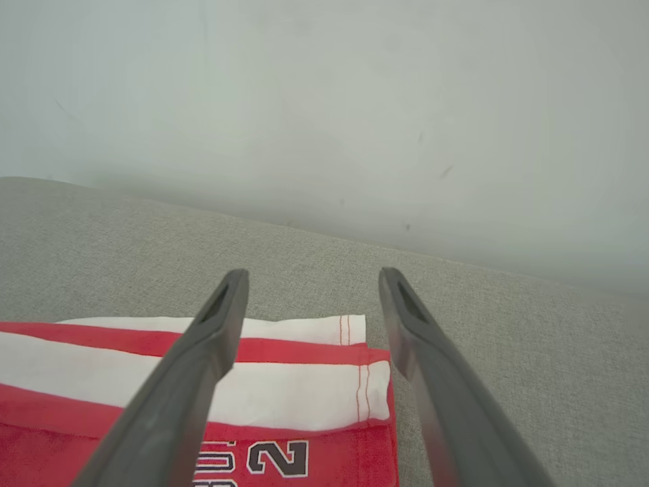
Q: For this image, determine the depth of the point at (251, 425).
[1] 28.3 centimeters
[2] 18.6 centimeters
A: 2
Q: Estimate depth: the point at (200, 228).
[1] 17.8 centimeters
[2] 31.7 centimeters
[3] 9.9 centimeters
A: 2
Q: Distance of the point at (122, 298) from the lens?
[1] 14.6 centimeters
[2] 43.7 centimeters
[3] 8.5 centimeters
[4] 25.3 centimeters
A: 4
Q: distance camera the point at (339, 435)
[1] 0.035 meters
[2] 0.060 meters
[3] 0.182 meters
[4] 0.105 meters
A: 3
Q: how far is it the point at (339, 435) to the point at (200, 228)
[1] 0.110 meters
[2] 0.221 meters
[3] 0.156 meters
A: 2
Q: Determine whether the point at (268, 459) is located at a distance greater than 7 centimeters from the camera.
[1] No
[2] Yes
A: 2
